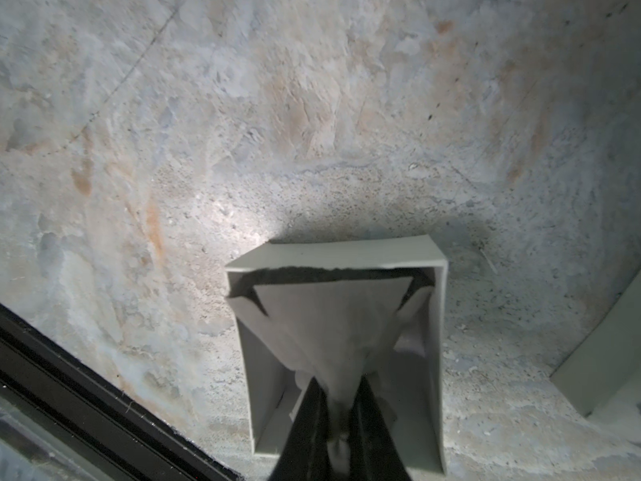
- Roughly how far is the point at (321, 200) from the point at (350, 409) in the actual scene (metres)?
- 0.072 metres
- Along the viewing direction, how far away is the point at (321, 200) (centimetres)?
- 11.5 centimetres
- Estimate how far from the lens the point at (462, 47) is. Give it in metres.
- 0.093 metres
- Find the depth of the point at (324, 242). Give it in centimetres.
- 11.8 centimetres
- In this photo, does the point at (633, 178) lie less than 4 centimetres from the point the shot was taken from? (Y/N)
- N
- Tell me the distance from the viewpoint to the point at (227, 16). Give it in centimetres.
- 10.7 centimetres
